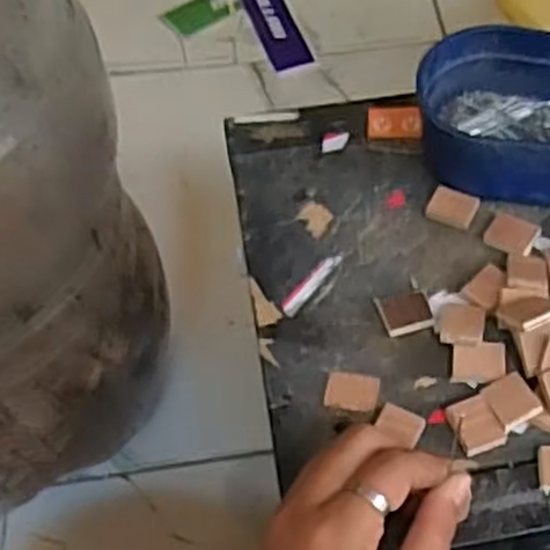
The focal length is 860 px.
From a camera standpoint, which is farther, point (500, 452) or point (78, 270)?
point (78, 270)

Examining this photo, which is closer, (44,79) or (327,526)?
(327,526)

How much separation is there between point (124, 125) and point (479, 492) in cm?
54.3

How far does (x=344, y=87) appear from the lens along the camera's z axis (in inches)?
32.02

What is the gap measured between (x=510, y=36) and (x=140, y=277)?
25.7 centimetres

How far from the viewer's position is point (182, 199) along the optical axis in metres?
0.753

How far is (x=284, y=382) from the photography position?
401mm

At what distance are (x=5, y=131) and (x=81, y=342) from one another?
0.143m

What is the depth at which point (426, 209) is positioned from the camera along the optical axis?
1.495 feet

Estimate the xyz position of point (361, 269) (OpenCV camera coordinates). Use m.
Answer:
(0.045, -0.002, 0.440)

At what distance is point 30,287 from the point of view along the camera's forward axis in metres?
0.435

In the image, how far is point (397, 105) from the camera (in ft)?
1.646

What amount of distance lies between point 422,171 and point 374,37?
16.50 inches

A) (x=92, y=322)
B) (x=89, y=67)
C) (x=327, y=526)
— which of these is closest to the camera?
(x=327, y=526)

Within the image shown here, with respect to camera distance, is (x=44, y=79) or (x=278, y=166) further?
(x=278, y=166)

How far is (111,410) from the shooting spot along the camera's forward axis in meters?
0.546

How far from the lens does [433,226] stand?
0.448 metres

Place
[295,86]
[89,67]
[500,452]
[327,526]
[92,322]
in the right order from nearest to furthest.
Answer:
[327,526] → [500,452] → [89,67] → [92,322] → [295,86]

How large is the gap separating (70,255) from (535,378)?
0.236m

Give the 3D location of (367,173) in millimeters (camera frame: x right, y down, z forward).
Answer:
(51, -54, 477)

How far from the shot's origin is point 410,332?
40.9cm

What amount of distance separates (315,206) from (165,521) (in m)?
0.254

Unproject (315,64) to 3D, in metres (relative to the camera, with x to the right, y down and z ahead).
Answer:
(0.041, -0.191, 0.838)
